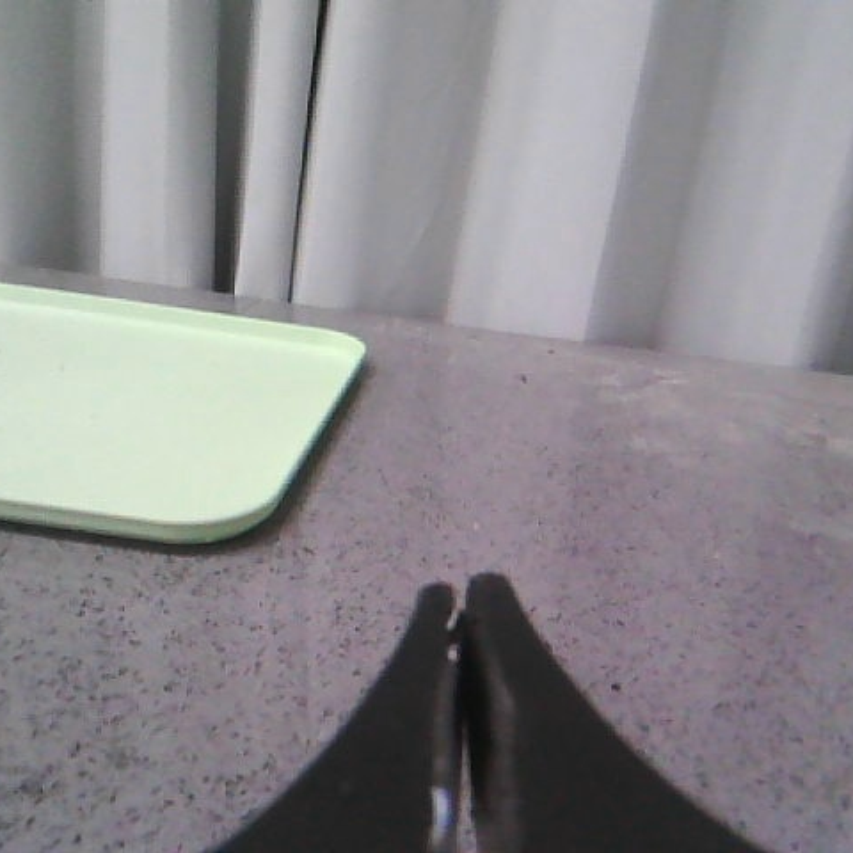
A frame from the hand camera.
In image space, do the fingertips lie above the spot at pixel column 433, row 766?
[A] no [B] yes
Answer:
B
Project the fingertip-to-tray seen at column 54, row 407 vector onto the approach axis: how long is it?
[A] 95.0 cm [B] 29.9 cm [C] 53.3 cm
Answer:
B
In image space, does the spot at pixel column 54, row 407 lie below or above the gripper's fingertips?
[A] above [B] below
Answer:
A
